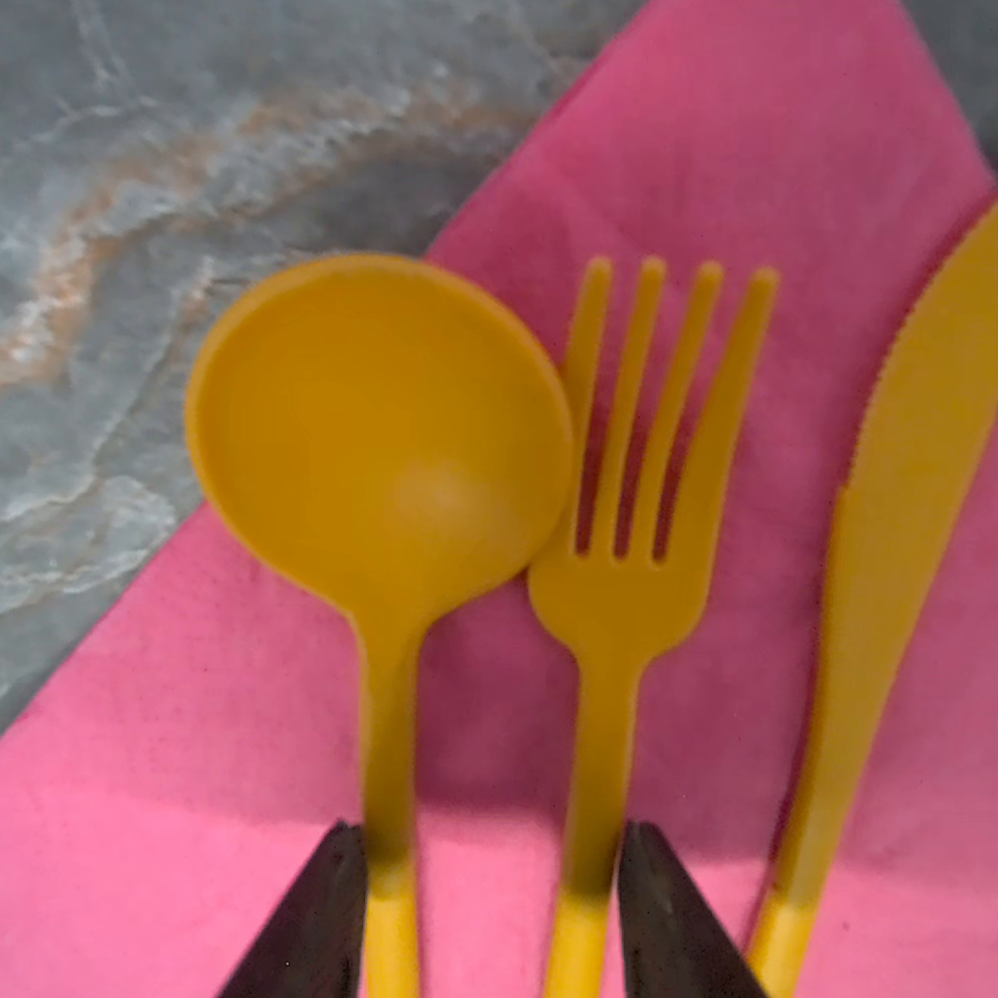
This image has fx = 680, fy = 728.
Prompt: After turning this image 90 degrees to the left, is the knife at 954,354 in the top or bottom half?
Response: top

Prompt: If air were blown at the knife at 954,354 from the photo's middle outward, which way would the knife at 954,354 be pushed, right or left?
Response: right

